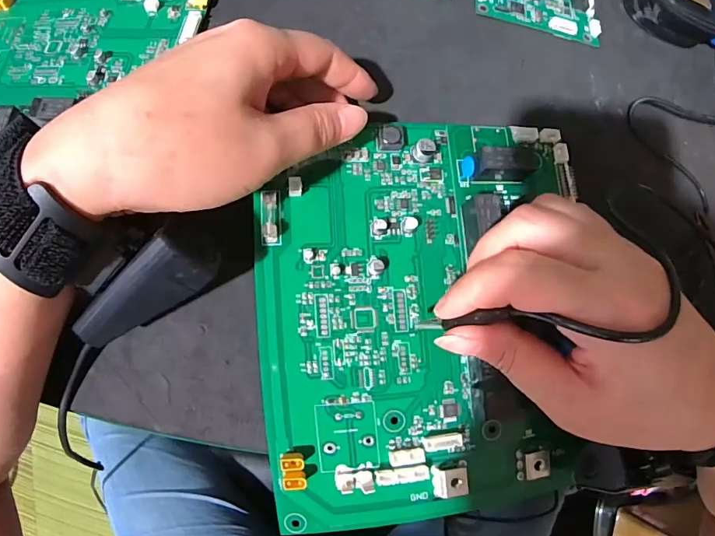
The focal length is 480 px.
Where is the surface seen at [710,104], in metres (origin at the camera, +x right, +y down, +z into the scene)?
(0.280, -0.129, 0.288)

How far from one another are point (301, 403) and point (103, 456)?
1.589 feet

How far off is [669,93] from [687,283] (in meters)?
0.148

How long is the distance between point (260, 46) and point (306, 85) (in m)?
0.068

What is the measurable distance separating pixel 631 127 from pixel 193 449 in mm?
572

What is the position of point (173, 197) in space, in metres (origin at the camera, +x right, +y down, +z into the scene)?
(-0.062, -0.023, 0.151)

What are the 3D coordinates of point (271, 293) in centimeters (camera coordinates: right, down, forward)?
(-4.0, 1.2, 22.1)

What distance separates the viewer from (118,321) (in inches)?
7.11

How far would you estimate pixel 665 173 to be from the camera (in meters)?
0.266

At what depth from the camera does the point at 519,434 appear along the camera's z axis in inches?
8.83

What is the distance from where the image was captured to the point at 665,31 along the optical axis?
0.281m

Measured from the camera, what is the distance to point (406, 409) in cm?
22.0

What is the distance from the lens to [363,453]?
0.214 metres

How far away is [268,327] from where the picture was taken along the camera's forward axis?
0.218m

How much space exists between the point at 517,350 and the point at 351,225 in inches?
3.98

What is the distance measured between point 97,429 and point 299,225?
21.27 inches

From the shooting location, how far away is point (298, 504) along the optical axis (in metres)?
0.206

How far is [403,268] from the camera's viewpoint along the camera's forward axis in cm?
23.2
